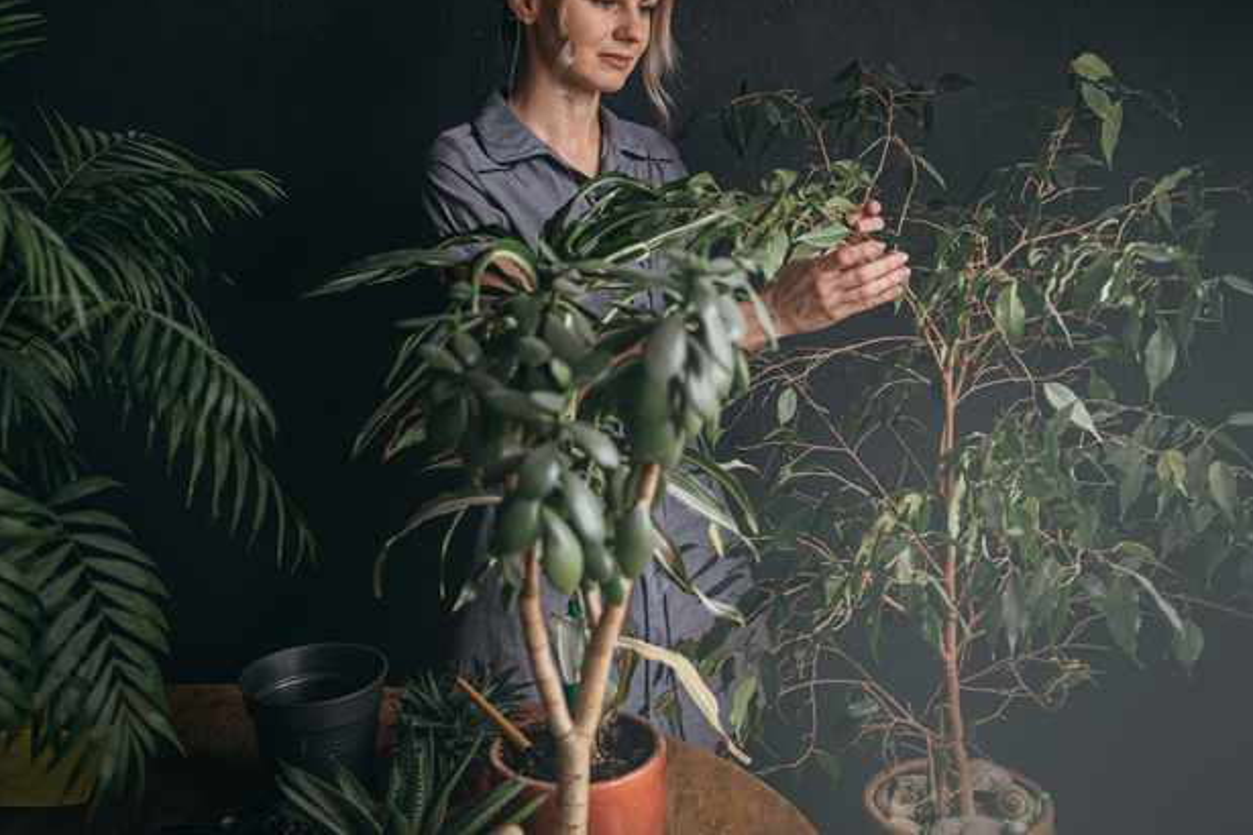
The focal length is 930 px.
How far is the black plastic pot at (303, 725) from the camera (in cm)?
99.1
